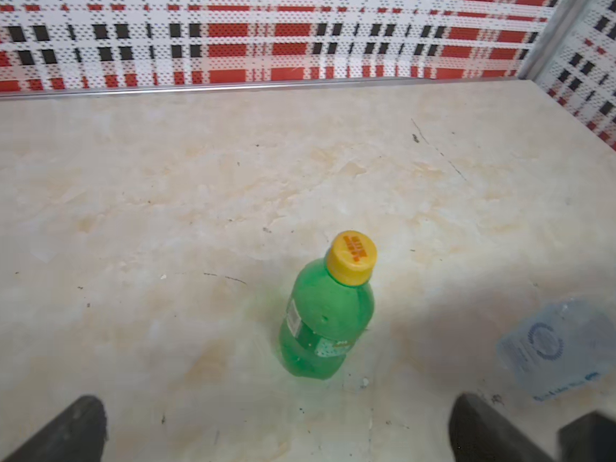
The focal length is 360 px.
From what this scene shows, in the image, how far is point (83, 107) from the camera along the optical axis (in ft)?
1.617

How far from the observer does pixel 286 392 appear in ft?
1.064

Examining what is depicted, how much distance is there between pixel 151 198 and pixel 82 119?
0.180m

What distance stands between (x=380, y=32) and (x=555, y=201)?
1.295 ft

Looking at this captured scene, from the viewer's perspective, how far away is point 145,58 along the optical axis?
0.555 m

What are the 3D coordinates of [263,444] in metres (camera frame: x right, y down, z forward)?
(-0.037, 0.160, 0.298)

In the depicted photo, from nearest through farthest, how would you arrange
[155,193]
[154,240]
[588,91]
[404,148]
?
1. [154,240]
2. [155,193]
3. [404,148]
4. [588,91]

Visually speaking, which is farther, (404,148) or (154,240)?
(404,148)

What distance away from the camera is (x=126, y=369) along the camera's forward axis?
308 mm

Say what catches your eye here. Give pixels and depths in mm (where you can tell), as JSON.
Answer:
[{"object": "yellow cap", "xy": [353, 257], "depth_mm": 224}, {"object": "green bottle", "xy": [326, 321], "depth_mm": 254}, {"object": "clear bottle", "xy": [579, 337]}]

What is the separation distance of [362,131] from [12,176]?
0.481m

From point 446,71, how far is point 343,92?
0.943ft

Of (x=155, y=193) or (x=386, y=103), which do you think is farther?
(x=386, y=103)

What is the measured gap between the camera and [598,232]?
53.2 centimetres

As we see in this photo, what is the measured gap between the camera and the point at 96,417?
8.6 cm

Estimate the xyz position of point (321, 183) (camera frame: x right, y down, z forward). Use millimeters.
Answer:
(16, -61, 491)

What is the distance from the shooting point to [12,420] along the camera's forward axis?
0.269 metres

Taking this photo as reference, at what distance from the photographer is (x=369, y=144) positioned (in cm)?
56.2
